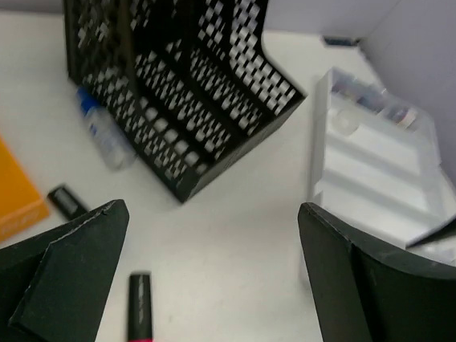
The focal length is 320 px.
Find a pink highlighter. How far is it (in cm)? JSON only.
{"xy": [138, 323], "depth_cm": 33.6}
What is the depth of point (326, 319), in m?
0.111
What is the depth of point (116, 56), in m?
0.351
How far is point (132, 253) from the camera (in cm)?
38.2
